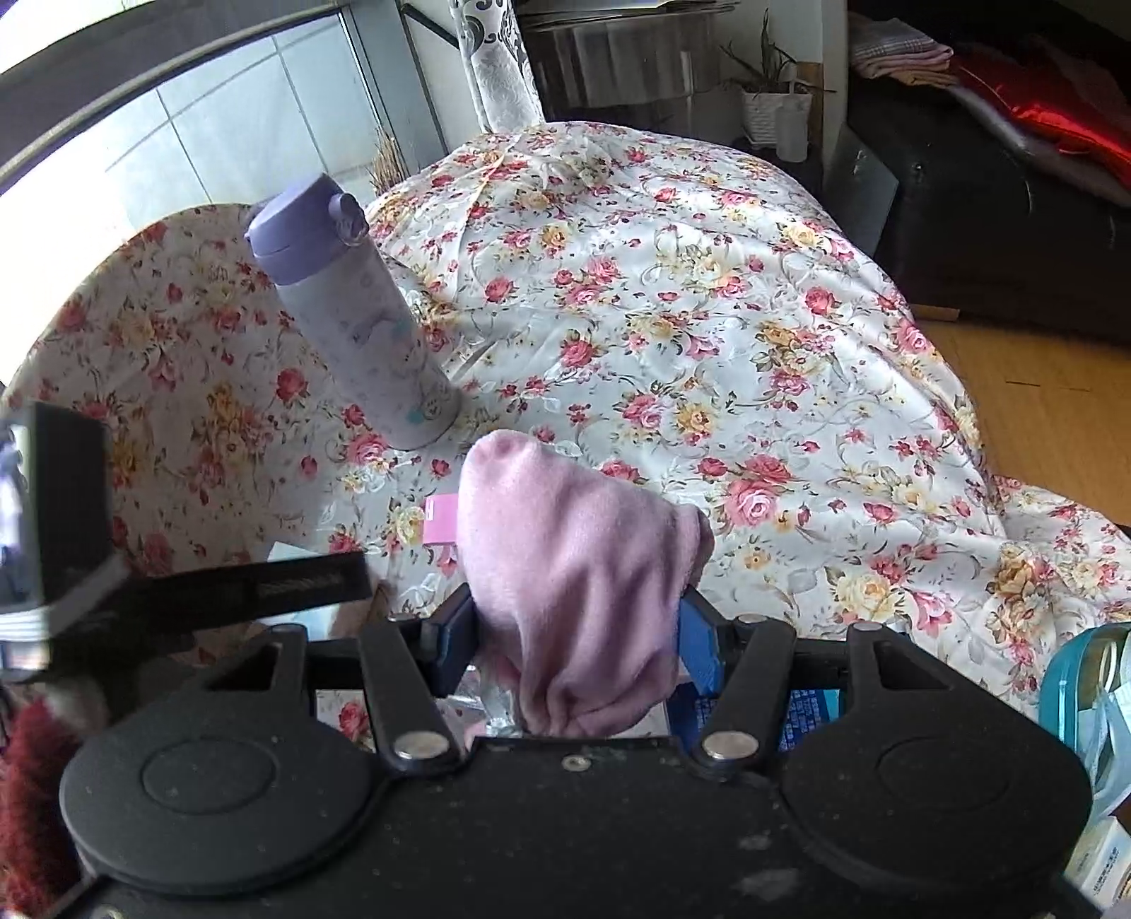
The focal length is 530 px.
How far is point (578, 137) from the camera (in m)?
0.544
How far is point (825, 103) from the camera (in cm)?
80.3
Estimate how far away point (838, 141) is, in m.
0.845
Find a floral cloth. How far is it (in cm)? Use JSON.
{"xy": [649, 305], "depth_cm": 37.8}
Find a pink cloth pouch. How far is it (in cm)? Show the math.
Pixel: (579, 563)
Edge pixels: (462, 565), (676, 624)
Size in pixels = √((676 - 462)² + (624 - 565)²) = 222 px
Actual size ≈ 5.3 cm
Distance = focal length × actual size / size in pixels = 530 × 5.3 / 222 = 12.7 cm
